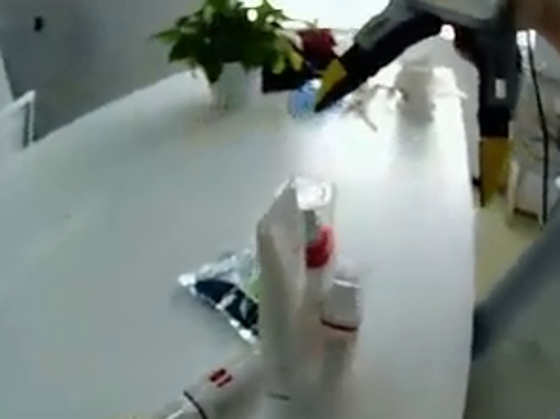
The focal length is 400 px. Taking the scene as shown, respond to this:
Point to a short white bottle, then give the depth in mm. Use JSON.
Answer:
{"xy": [340, 317], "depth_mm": 267}

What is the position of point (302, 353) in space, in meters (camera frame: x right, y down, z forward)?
(0.017, 0.095, 0.257)

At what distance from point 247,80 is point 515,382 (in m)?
0.927

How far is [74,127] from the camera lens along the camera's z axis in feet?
3.733

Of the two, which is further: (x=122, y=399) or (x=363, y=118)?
(x=363, y=118)

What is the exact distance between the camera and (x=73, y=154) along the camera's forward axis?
0.905m

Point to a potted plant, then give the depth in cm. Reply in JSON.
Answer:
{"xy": [226, 36], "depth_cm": 98.3}

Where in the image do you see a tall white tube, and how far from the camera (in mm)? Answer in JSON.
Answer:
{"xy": [283, 289], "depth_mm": 217}

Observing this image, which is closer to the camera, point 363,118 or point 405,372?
point 405,372

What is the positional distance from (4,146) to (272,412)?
125.3 centimetres

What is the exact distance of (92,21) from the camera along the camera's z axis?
2395mm

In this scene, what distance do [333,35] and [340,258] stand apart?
131.9cm

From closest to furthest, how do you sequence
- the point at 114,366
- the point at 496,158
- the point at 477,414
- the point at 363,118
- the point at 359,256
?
the point at 496,158 → the point at 477,414 → the point at 114,366 → the point at 359,256 → the point at 363,118

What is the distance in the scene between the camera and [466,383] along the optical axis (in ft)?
1.017

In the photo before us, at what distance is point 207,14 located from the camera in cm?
99.1

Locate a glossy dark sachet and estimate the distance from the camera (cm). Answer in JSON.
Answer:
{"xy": [223, 292], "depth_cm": 41.7}

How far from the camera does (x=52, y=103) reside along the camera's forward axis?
275.6 centimetres

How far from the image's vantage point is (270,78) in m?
1.185

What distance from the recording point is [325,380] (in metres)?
0.313

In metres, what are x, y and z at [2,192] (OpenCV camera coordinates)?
(-0.618, -0.073, 0.763)

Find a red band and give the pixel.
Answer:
(317, 251)

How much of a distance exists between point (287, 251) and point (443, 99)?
116.4cm
